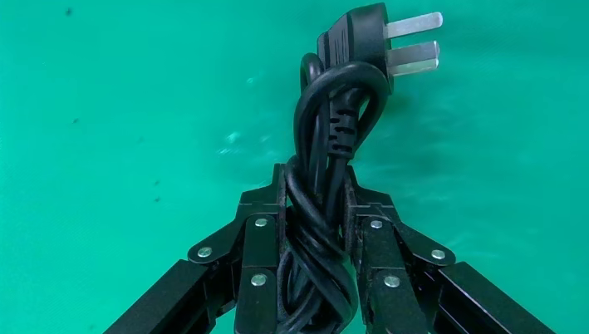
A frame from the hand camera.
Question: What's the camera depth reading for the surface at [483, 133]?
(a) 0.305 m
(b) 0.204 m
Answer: (b)

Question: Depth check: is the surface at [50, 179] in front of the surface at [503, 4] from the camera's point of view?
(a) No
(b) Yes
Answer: (a)

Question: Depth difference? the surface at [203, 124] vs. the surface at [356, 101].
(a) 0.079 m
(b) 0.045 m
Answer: (a)

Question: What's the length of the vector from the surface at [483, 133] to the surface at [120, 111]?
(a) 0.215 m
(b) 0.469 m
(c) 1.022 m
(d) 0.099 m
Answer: (a)

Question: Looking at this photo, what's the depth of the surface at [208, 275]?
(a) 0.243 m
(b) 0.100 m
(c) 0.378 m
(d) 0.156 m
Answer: (b)

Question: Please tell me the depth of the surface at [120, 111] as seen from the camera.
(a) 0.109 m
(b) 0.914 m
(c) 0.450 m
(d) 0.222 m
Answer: (d)

